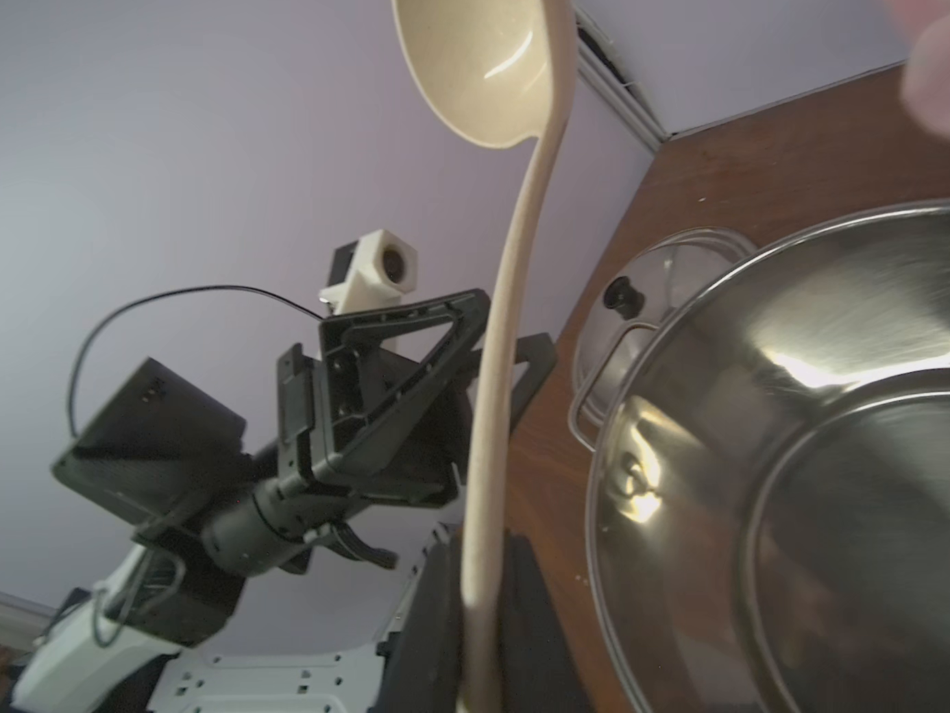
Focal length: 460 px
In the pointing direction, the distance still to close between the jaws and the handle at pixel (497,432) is 1.1 cm.
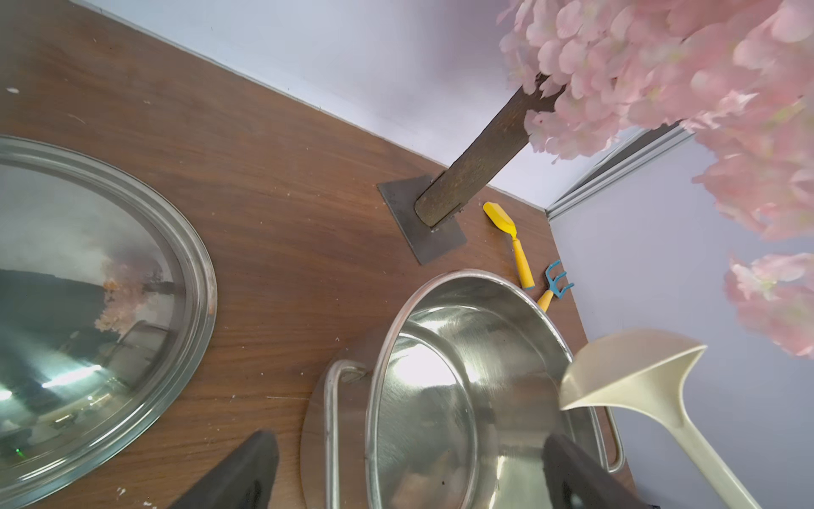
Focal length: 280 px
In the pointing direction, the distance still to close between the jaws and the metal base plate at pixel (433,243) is 40.7 cm.
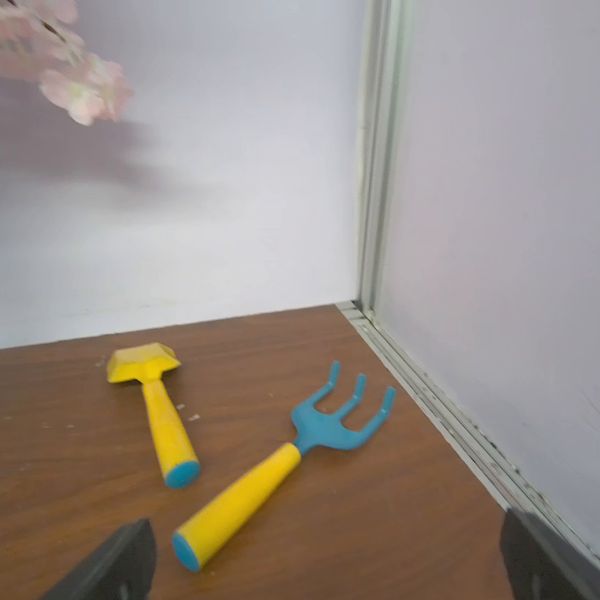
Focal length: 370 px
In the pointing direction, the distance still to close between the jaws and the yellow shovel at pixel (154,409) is 20.3 cm.
